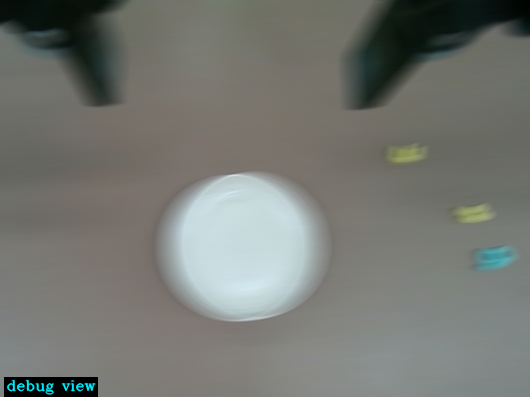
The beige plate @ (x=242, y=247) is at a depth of 21.9 inches.
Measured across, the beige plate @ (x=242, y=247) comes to 7.9 inches.
